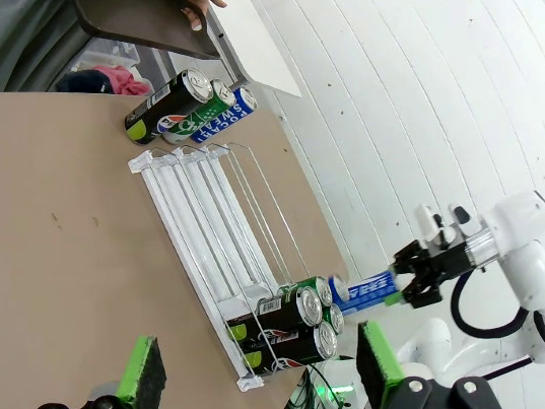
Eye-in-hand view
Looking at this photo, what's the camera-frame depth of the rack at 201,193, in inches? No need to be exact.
It's roughly 24 in from the lens.
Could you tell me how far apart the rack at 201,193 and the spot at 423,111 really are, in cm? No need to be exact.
Straight line: 165 cm.
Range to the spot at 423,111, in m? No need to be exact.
About 1.86 m from the camera.
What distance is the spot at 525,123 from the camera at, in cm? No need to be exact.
Looks like 166 cm.
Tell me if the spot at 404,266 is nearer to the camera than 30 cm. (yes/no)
No
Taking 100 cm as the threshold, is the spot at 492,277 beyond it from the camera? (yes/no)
Yes
